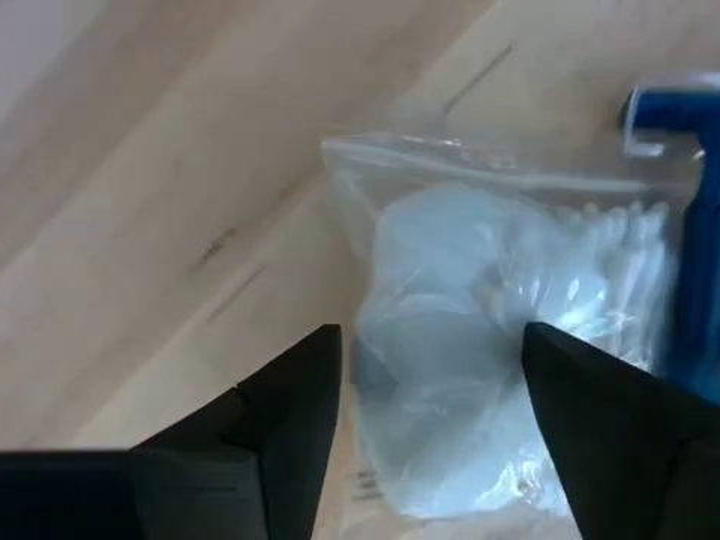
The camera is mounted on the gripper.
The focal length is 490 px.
From where the picture was taken, the blue razor at (714, 224) is about 11.5 centimeters away.
The camera sees the surface at (486, 384) at a depth of 11.0 centimeters.
From the surface at (302, 371) to the blue razor at (714, 224) it is 10.7 centimeters.
From the lens, the surface at (360, 197) is about 12.7 centimeters away.
